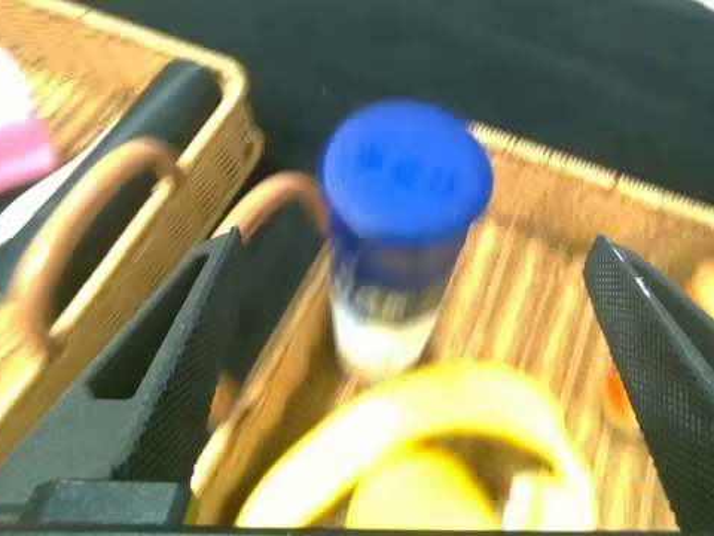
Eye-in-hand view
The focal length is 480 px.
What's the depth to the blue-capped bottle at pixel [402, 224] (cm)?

~13.0 centimetres.

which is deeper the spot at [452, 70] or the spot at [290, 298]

The spot at [452, 70].

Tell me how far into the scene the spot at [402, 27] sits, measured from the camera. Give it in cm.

~42.7 centimetres.

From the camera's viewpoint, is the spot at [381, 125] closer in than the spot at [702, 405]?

Nope.

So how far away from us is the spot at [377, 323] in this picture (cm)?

~18.7 centimetres.

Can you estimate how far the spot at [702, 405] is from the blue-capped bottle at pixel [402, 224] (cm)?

~7.8 centimetres.

